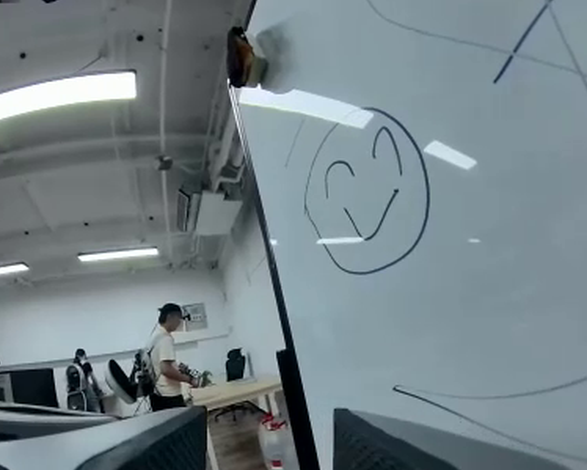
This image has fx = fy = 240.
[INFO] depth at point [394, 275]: 152 millimeters.
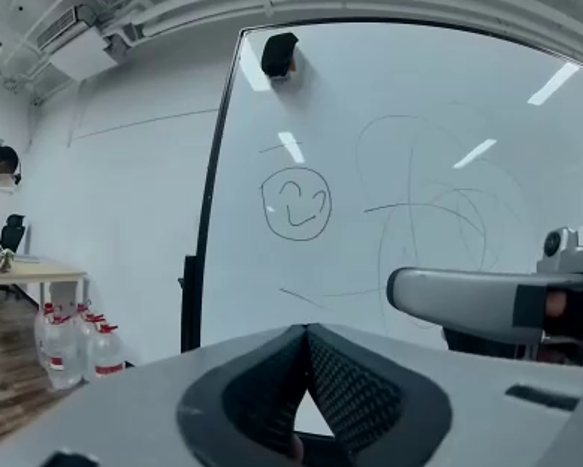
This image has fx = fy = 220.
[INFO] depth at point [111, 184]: 1738 millimeters.
